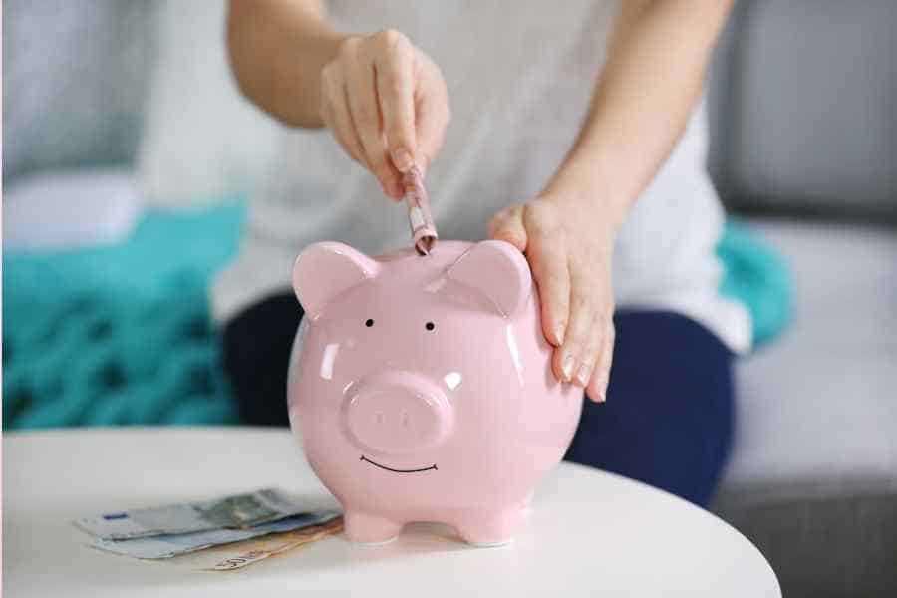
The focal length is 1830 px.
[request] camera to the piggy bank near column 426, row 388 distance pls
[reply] 1.109 m.
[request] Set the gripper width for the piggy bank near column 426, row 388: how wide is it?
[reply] 0.164 m.
